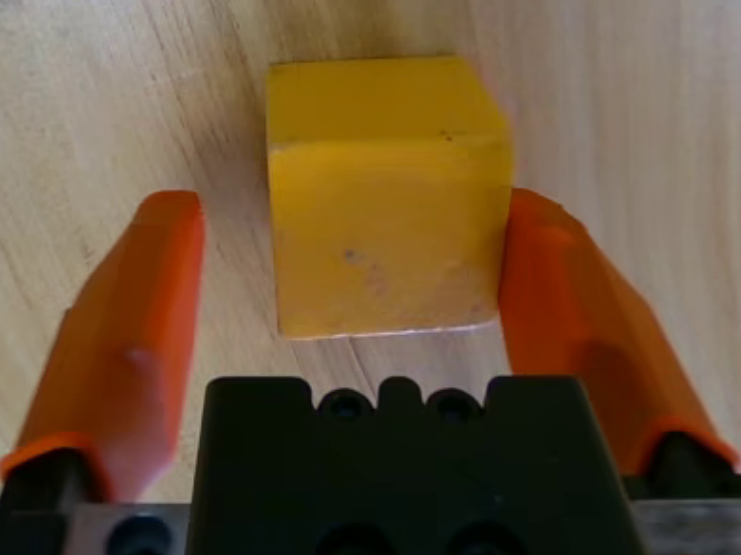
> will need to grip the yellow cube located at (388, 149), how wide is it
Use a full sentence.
A gripper closing on the yellow cube located at (388, 149) needs an opening of about 3.9 cm.
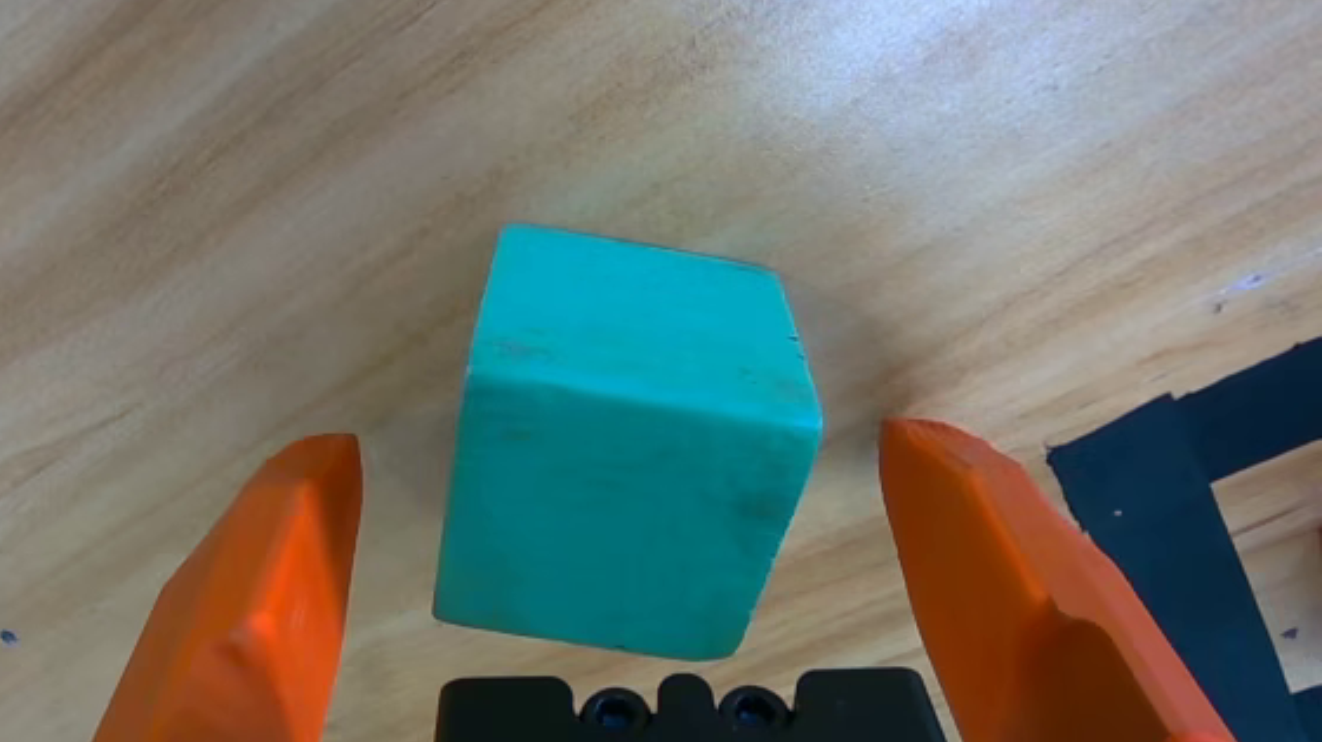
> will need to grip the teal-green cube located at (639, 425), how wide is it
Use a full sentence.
A gripper closing on the teal-green cube located at (639, 425) needs an opening of about 3.9 cm.
